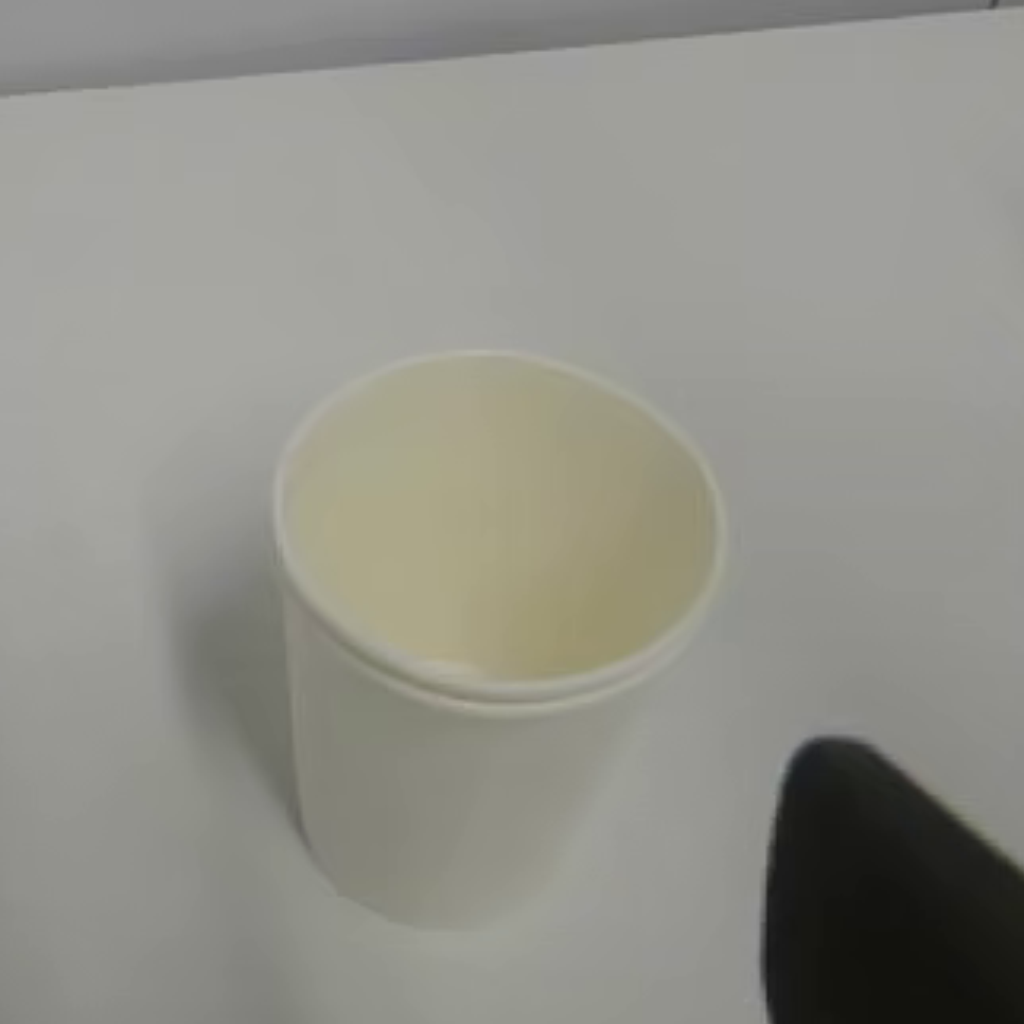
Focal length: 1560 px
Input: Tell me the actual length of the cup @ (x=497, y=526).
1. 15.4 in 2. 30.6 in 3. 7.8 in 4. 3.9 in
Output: 4.
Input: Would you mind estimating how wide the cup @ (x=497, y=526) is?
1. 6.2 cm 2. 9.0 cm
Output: 1.
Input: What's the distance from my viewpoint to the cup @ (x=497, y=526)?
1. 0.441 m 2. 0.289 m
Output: 2.
